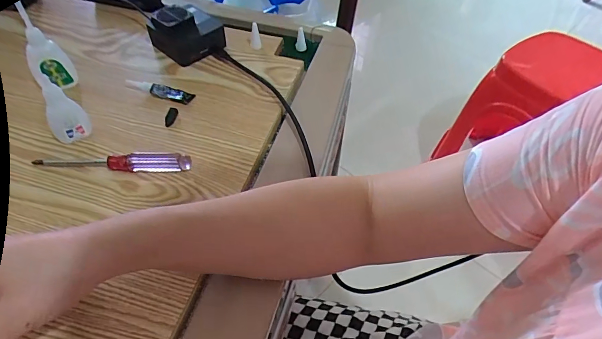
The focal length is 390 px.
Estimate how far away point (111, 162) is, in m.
0.372
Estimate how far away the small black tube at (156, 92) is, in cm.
45.1
